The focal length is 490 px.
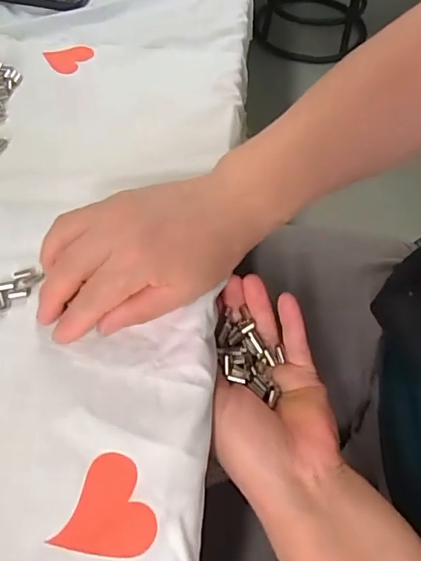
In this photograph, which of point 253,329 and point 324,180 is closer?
point 324,180

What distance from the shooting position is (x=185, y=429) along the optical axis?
0.268 m

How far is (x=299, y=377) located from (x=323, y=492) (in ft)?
0.213

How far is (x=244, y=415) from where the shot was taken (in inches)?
11.58

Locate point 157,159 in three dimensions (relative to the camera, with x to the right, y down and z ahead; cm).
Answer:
(-4.0, -9.2, 35.4)

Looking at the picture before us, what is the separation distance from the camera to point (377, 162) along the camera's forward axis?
31.1cm

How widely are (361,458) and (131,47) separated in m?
0.400

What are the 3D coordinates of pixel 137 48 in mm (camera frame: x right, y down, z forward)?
(-65, -211, 408)

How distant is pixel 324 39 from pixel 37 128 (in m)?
1.428

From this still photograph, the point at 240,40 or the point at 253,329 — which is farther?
the point at 240,40

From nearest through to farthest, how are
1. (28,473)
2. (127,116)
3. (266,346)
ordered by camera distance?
(28,473)
(266,346)
(127,116)

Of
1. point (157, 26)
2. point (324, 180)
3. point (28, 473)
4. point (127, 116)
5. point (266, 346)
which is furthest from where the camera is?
point (157, 26)

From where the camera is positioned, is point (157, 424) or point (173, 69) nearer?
point (157, 424)

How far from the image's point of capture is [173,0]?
1.476 ft

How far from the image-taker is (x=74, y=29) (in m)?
0.419

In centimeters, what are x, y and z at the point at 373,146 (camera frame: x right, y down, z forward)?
(9.8, -8.3, 30.2)

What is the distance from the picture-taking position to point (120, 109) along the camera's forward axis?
0.380 metres

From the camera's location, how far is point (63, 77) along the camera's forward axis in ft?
1.300

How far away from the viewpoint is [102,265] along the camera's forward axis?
259mm

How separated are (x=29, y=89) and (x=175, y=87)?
0.427 feet

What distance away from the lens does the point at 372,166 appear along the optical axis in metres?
0.312

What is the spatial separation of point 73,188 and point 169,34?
194mm

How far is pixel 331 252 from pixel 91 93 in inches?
10.06
